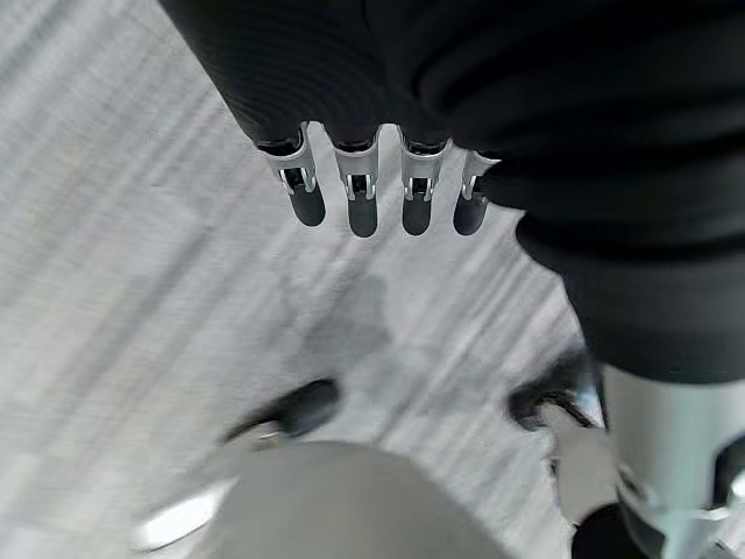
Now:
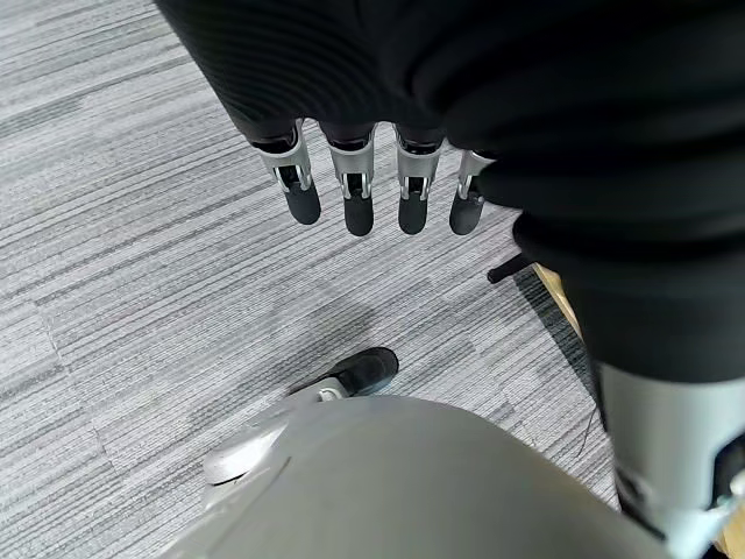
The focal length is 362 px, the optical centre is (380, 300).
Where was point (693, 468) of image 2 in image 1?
on the gripper
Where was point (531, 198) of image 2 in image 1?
on the gripper
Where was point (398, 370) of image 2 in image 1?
hidden
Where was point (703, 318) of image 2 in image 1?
on the gripper
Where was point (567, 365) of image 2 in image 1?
hidden
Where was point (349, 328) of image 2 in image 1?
hidden
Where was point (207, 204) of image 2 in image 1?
hidden
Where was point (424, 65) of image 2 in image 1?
on the gripper
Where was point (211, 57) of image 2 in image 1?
on the gripper
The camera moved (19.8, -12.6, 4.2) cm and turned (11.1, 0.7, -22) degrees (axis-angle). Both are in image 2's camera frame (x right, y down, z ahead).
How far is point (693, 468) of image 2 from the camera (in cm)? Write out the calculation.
In image 1: it moves with the camera, so can't triangulate
Estimated depth ≈ 6.6 cm
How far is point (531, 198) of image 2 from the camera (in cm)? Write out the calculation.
In image 1: it moves with the camera, so can't triangulate
Estimated depth ≈ 6.0 cm
